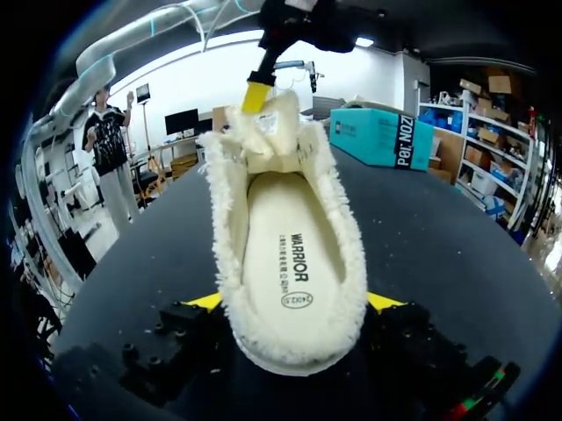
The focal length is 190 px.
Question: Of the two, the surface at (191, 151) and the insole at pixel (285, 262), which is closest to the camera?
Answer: Looking at the surface at (191, 151) and the insole at pixel (285, 262), the camera sits closer to the insole at pixel (285, 262).

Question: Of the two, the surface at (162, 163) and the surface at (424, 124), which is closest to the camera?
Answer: Looking at the surface at (162, 163) and the surface at (424, 124), the camera sits closer to the surface at (424, 124).

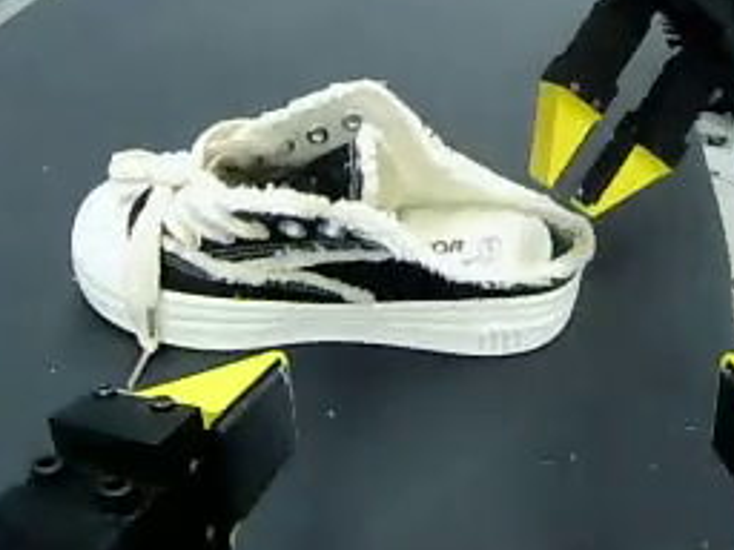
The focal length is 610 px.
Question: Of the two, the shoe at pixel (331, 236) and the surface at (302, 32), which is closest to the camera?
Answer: Looking at the shoe at pixel (331, 236) and the surface at (302, 32), the camera sits closer to the shoe at pixel (331, 236).

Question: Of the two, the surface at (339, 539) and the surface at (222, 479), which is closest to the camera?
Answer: Looking at the surface at (339, 539) and the surface at (222, 479), the camera sits closer to the surface at (222, 479).

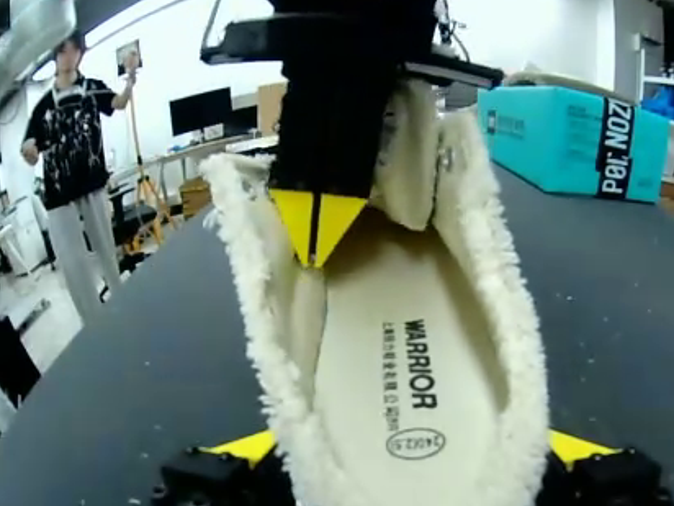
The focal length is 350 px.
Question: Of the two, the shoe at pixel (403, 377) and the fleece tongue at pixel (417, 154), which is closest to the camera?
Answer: Looking at the shoe at pixel (403, 377) and the fleece tongue at pixel (417, 154), the camera sits closer to the shoe.

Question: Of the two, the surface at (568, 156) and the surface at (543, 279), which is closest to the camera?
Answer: Looking at the surface at (568, 156) and the surface at (543, 279), the camera sits closer to the surface at (543, 279).

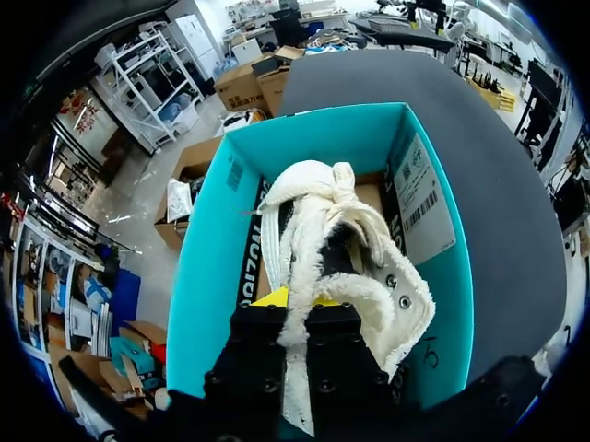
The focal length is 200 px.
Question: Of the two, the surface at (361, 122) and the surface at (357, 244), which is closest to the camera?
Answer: Looking at the surface at (361, 122) and the surface at (357, 244), the camera sits closer to the surface at (357, 244).

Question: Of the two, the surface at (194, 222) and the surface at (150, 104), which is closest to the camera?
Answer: Looking at the surface at (194, 222) and the surface at (150, 104), the camera sits closer to the surface at (194, 222).

